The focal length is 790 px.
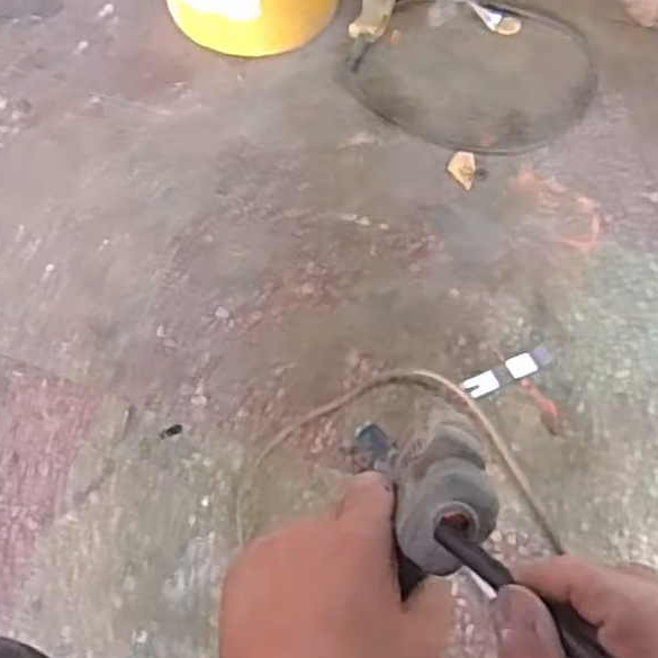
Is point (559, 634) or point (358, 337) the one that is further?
point (358, 337)

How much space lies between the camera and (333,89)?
3.600 ft

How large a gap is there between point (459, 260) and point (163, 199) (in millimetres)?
388

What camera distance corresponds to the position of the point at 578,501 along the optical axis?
2.922 feet

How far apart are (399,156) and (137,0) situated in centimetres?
48.2

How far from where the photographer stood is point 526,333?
970 mm

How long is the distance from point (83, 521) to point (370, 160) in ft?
1.913

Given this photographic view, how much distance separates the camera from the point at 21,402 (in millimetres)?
885

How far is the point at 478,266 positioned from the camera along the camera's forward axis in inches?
39.71

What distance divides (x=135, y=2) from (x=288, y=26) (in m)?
0.263

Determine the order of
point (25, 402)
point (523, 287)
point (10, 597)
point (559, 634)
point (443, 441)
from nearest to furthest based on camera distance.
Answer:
point (559, 634) → point (443, 441) → point (10, 597) → point (25, 402) → point (523, 287)

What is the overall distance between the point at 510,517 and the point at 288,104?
0.601 m

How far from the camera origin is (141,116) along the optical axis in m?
1.066

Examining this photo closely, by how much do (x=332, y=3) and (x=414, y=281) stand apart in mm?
446

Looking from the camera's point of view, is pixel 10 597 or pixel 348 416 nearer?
pixel 10 597

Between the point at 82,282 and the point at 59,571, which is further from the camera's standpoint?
the point at 82,282

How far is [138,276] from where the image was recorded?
96.5 centimetres

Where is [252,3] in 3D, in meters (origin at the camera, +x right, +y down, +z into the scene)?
(-0.104, -0.442, 1.038)

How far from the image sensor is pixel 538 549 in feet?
2.826

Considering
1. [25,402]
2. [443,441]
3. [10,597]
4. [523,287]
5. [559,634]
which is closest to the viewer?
[559,634]

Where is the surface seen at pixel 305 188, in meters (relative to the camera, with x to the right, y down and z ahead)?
(-0.033, -0.188, 1.041)

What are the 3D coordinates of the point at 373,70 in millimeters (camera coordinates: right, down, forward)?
(64, -375, 1125)

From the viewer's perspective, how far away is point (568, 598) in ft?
1.007
